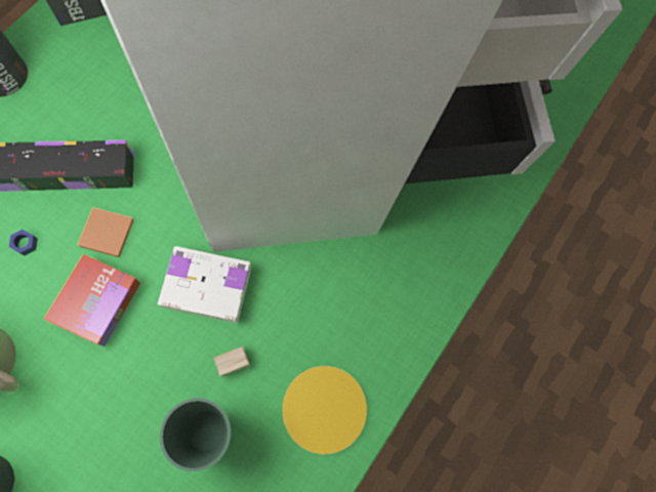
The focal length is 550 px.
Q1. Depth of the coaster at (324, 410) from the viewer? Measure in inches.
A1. 24.8

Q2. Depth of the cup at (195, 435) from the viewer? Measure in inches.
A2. 24.1

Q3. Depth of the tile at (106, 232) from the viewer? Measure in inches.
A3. 26.1

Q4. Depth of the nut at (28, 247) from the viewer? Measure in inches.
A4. 25.4

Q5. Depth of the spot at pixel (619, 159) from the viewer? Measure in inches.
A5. 67.1

